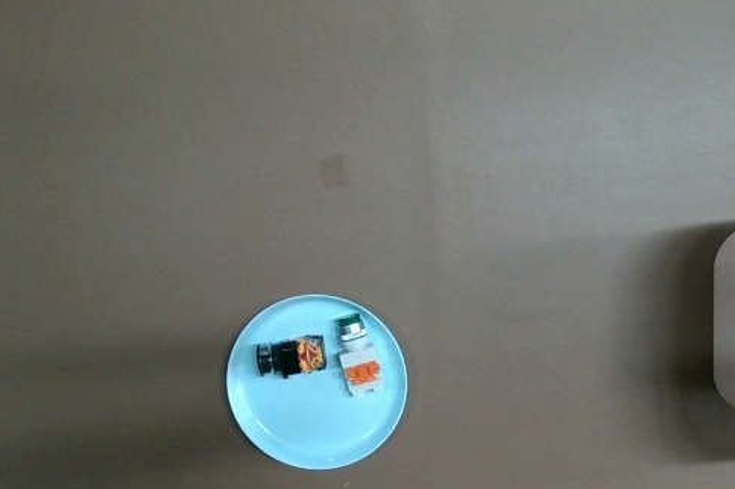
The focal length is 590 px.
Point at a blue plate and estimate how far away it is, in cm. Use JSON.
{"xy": [302, 419], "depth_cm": 62.0}
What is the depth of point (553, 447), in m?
0.632
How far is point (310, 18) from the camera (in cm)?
56.4
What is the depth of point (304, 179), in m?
0.586
